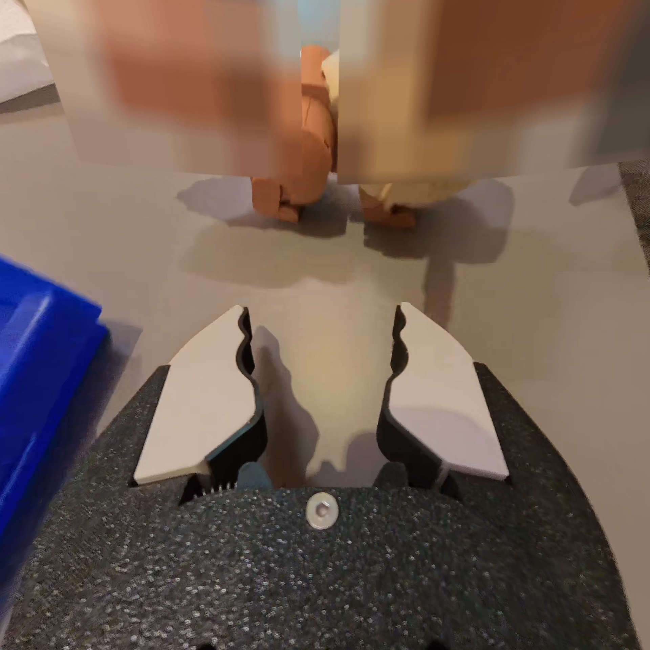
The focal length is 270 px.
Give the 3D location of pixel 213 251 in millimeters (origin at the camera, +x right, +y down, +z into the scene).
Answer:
(-74, -49, 182)

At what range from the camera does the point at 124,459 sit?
6.2 centimetres

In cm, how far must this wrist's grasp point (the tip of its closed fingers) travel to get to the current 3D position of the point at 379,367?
4.4

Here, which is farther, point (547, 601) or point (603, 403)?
point (603, 403)

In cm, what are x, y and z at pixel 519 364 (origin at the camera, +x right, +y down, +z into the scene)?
(10.0, 2.0, 14.1)

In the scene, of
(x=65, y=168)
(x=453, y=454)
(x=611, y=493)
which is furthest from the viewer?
(x=65, y=168)

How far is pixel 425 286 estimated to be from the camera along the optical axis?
15.9 centimetres

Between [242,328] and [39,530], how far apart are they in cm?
15.7

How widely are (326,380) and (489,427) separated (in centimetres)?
9.0

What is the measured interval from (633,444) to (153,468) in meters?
0.19

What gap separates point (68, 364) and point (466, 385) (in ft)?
0.58

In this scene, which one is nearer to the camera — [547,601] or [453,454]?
[547,601]

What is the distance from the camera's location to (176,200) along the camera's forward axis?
199 mm

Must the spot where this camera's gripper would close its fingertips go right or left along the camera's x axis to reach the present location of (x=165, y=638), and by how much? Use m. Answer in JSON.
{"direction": "left", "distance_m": 0.021}

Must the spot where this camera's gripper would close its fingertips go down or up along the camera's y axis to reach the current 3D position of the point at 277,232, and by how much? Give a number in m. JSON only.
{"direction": "up", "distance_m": 0.052}

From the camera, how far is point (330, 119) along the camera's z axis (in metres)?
0.13

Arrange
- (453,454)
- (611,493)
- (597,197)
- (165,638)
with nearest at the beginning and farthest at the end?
(165,638) < (453,454) < (611,493) < (597,197)

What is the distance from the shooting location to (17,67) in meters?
0.22

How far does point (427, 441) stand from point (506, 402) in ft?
0.09

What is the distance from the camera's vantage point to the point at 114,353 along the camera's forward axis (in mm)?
165

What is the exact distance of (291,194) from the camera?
0.15 metres

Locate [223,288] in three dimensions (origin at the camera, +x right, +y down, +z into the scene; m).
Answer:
(-0.064, -0.023, 0.172)

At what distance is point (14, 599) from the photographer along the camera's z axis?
13.0cm

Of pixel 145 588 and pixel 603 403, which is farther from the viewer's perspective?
pixel 603 403

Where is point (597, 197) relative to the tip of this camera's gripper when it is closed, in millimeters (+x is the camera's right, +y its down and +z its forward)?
(166, -68, 21)

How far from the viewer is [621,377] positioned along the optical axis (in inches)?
5.28
